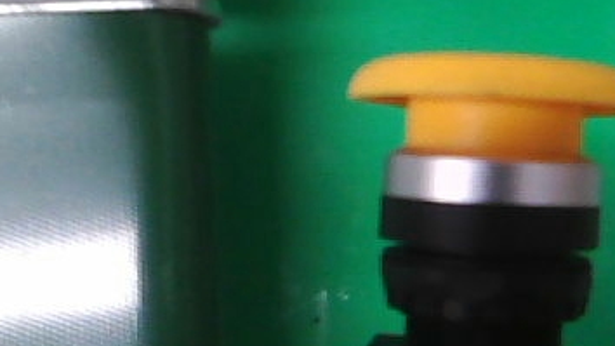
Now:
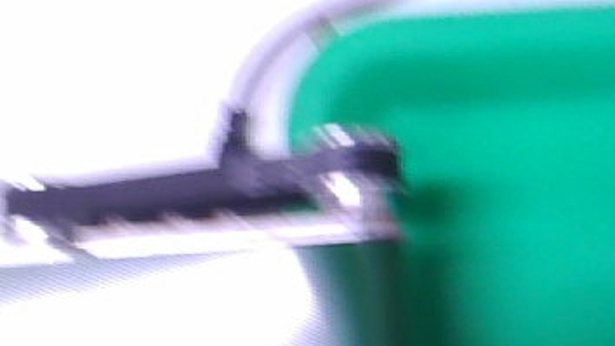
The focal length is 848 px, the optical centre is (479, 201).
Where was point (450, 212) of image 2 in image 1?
[289, 10]
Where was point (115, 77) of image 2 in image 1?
out of view
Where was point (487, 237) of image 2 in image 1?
[332, 42]
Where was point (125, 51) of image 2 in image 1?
out of view
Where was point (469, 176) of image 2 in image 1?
out of view
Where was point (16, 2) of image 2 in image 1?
out of view
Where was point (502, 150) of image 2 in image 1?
out of view
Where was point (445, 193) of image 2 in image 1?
out of view
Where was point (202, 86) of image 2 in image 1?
out of view
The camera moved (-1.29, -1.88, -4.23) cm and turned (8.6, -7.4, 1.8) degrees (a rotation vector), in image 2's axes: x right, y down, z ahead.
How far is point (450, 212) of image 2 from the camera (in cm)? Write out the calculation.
Same point in image 1: (289, 10)
Lens distortion: small
Corrected for the turn = (289, 10) rotated by (-8.6, 7.4, -1.8) degrees = (401, 147)
Parallax in y = 147 − 212 = -65 px
Pixels from centre = 147 − 201 = -54 px
Depth = (focal length × move down − pixels from centre × move ahead) ÷ parallax = (848 × (-1.88) − (-54) × (-4.23)) ÷ (-65) = (-1594.24 − 228.42) ÷ (-65) = -1822.66 ÷ (-65) = 28.0 cm
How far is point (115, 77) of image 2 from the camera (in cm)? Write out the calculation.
Same point in image 1: out of view, so can't triangulate
Depth ≈ 28.5 cm
